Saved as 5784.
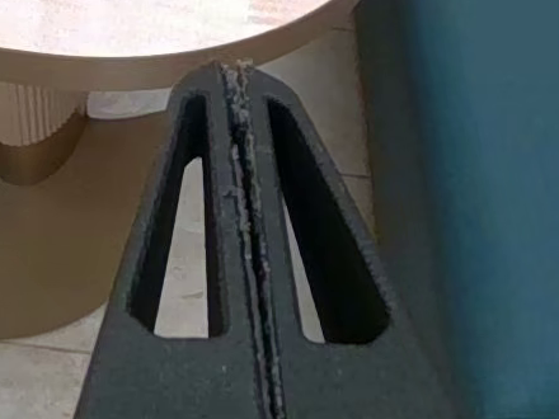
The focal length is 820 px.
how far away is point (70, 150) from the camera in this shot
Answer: 42.8 inches
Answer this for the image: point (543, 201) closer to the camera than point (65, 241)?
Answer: yep
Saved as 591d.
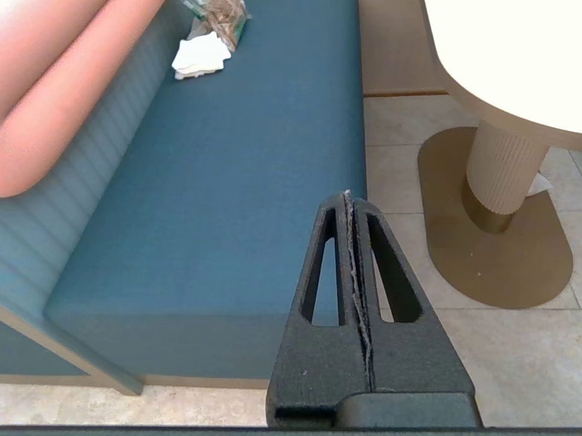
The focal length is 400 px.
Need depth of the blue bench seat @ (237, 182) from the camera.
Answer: 27.9 inches
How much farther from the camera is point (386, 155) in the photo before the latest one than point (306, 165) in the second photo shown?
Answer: 8.6 inches
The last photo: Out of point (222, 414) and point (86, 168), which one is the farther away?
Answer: point (222, 414)
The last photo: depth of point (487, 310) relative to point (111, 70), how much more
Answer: 9.4 inches
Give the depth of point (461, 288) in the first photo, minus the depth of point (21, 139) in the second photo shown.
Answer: 5.6 inches
